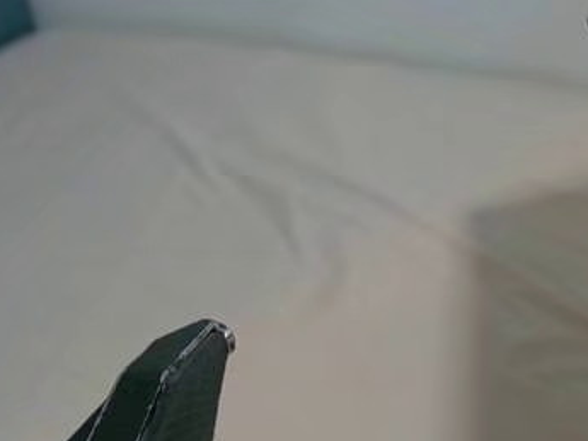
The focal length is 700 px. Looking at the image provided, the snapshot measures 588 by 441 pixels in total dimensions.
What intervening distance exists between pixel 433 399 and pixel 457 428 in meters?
0.031

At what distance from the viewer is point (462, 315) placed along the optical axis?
558 mm

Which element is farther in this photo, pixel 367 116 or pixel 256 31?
pixel 256 31

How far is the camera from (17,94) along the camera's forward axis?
92.8 centimetres

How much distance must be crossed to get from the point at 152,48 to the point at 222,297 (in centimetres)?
50.1

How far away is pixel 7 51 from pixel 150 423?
3.372 feet

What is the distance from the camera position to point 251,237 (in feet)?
2.211

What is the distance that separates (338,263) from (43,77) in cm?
52.7

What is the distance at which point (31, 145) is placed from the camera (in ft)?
2.791

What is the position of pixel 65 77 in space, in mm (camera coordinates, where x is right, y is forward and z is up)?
(-287, 945, 181)

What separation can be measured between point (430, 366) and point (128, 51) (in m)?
0.660

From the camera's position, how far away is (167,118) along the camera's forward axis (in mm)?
858

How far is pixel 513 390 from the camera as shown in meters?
0.489

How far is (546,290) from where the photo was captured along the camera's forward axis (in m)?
0.575

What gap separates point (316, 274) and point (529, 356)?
200mm

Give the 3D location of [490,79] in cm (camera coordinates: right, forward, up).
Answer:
(25.4, 88.4, 18.4)

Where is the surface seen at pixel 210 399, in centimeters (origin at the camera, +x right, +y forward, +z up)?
(-1.2, 10.3, -2.6)

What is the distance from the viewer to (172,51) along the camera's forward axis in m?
0.977

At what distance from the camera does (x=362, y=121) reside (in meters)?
0.822
